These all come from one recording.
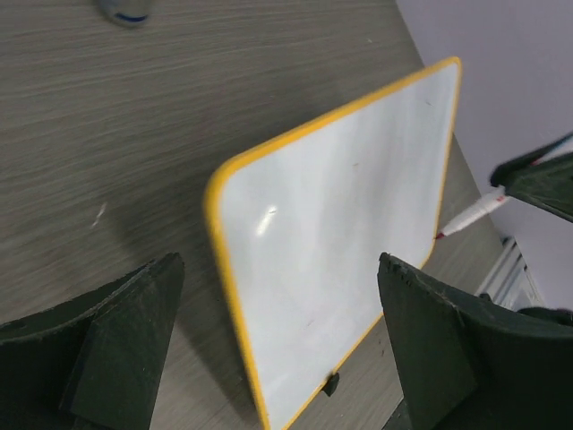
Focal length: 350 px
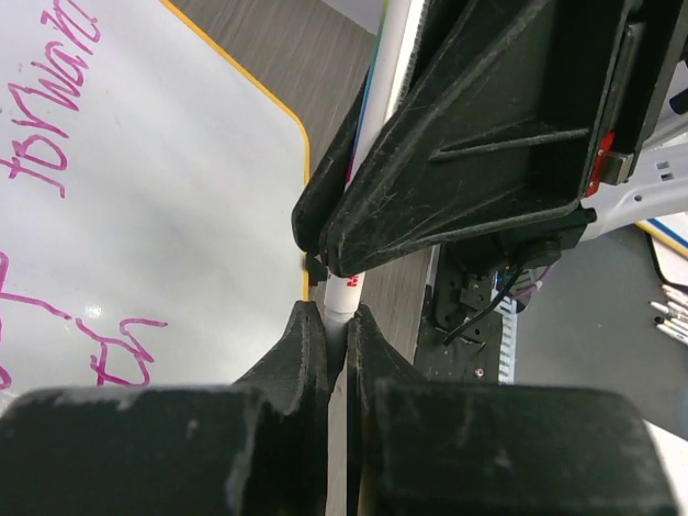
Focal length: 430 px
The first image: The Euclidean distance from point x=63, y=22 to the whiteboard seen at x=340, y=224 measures 0.31 meters.
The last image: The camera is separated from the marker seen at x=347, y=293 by 0.11 meters.
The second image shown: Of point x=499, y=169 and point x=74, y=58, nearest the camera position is point x=499, y=169.
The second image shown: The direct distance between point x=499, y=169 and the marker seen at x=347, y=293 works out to 0.05 meters.
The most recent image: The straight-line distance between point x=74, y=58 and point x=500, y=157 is 0.23 meters.
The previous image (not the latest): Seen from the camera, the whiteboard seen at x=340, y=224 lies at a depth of 0.29 meters.
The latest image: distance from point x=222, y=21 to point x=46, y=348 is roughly 0.39 meters
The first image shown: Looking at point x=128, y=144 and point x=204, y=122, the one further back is point x=204, y=122.
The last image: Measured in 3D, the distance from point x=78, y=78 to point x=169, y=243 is 0.10 meters.
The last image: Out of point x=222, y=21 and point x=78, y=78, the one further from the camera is point x=222, y=21.
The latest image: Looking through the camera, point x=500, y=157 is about 0.12 meters away.
